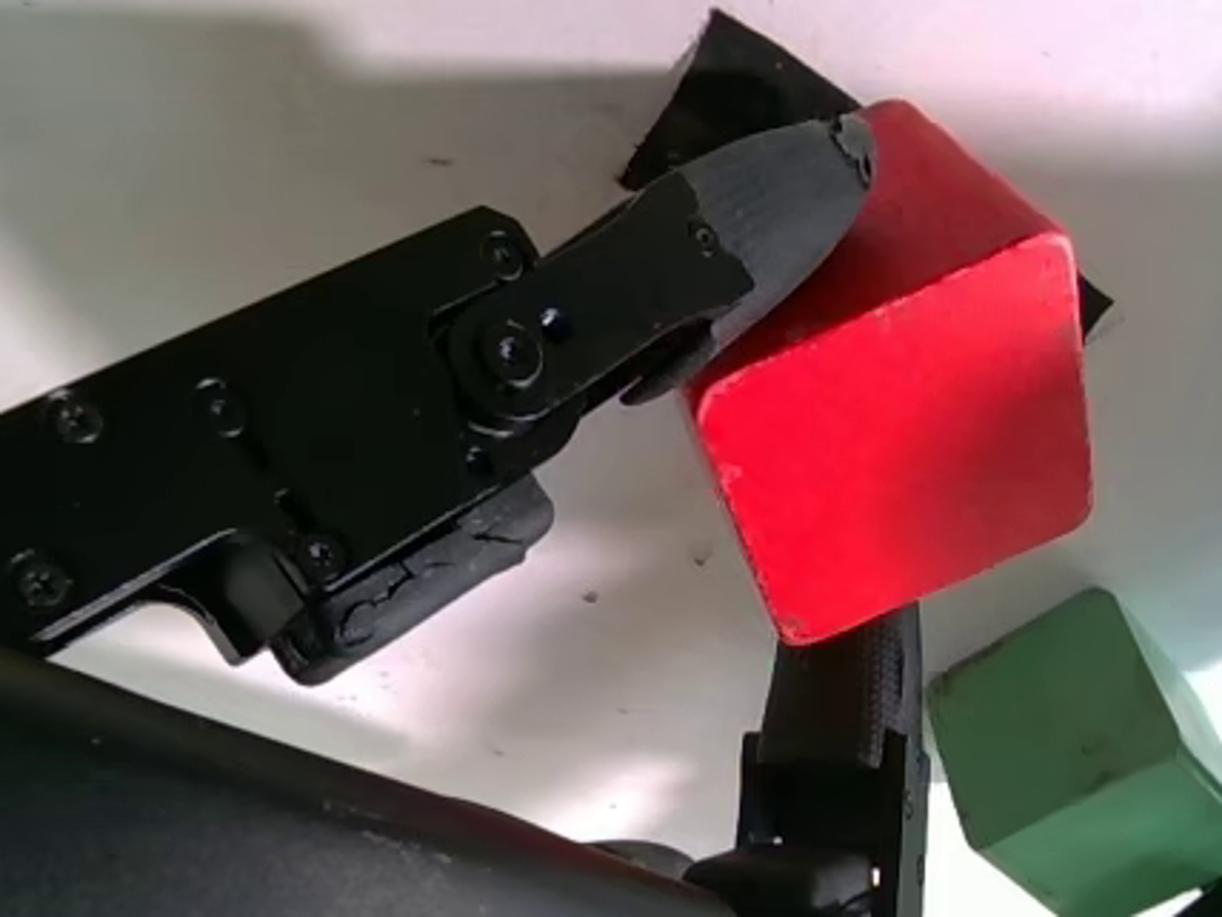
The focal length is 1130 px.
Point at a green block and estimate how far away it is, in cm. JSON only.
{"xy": [1097, 755], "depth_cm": 21.1}
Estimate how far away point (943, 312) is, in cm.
12.5
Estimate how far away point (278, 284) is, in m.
0.184
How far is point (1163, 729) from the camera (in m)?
0.204
